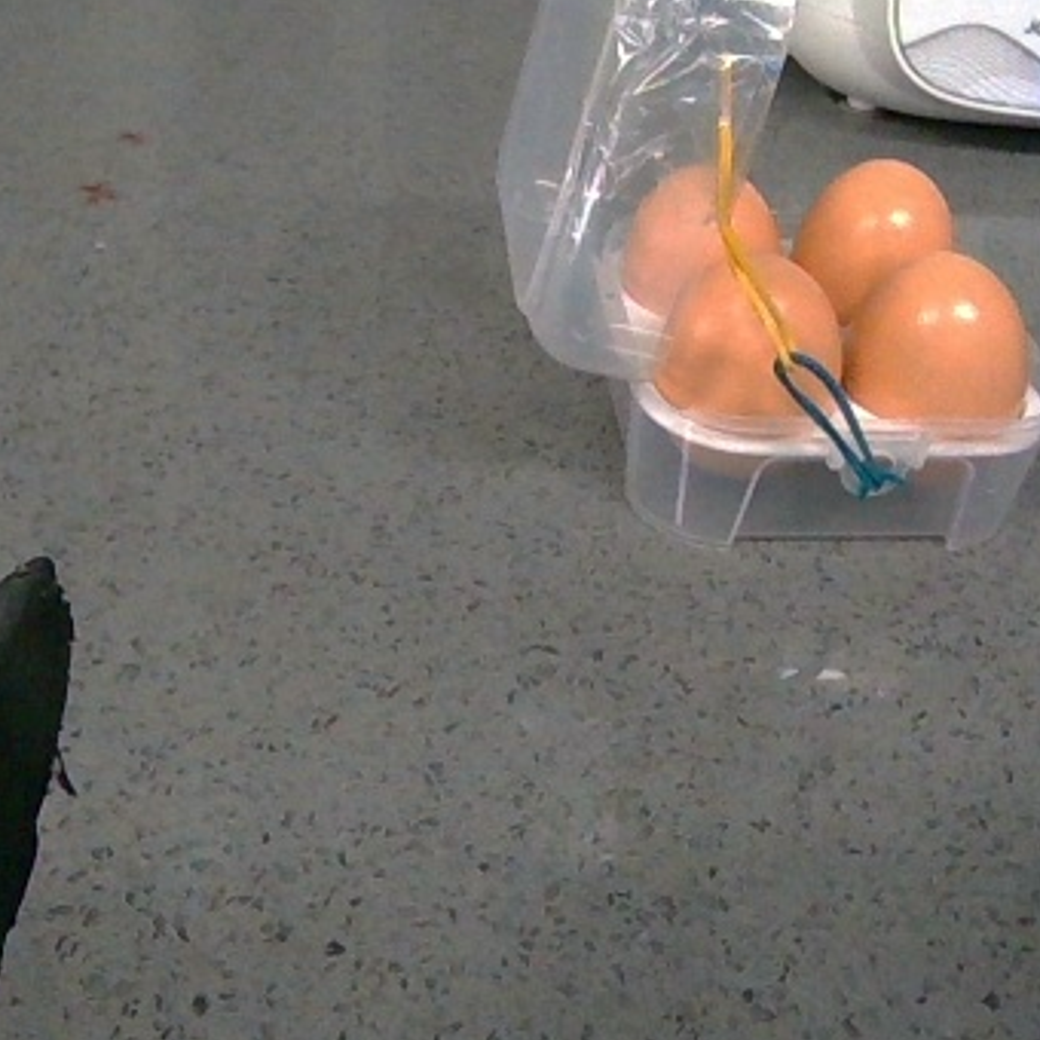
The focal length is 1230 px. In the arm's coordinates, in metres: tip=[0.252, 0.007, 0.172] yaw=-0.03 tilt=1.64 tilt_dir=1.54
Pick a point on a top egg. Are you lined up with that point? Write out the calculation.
Top egg: at (882, 215)
Spot straight below the gripper: below the picture
Error right in the picture ~ 0.097 m
Error up in the picture ~ 0.202 m
Picture right, in the arm's axes = (cos(yaw), sin(yaw)) = (cos(-0.03), sin(-0.03)) = (1.000, -0.030)
Picture up, in the arm's axes = (-sin(yaw), cos(yaw)) = (0.030, 1.000)
Move = error right * picture right + error up * picture up = 0.097 * (1.000, -0.030) + 0.202 * (0.030, 1.000) = (0.103, 0.199) m
Target = tip + move = (0.252, 0.007) + (0.103, 0.199) = (0.355, 0.206) m
Length of the move = sqrt(0.103**2 + 0.199**2) = 0.224 m
Lined up (within 0.02 m)? 0.224 >= 0.02, so no
